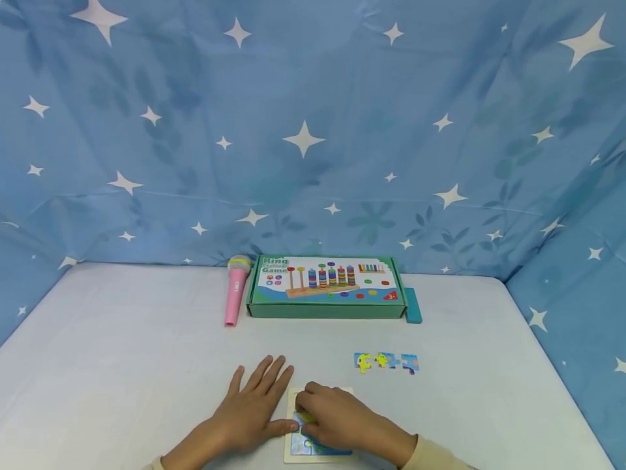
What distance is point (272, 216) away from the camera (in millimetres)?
633

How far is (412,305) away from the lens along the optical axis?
63.9 cm

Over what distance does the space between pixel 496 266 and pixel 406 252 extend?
22.0 cm

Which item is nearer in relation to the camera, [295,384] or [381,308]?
[295,384]

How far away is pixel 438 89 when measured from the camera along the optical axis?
42.3cm

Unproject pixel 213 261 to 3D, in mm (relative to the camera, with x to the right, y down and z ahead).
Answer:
(-232, 68, 723)

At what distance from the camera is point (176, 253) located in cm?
70.2

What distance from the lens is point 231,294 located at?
2.084 feet

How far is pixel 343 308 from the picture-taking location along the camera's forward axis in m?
0.61

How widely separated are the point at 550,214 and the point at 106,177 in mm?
821

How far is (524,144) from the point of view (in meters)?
0.48

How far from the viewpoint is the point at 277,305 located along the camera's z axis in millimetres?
598

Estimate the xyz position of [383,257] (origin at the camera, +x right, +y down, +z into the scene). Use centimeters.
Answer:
(16.4, 5.8, 70.3)

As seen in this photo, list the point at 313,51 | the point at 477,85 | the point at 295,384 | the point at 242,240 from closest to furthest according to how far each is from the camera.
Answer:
the point at 313,51 → the point at 477,85 → the point at 295,384 → the point at 242,240

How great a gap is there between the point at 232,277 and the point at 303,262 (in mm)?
154

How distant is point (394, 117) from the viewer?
0.45 meters

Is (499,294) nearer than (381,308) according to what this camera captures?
No

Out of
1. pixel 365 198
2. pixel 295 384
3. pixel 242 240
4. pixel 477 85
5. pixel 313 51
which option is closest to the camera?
pixel 313 51

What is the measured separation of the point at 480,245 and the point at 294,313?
0.43 metres

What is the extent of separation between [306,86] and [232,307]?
0.46 m

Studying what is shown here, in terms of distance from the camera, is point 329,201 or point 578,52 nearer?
point 578,52

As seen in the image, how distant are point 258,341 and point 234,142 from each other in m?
0.40

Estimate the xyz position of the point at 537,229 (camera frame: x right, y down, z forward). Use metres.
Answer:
(0.447, -0.011, 0.596)
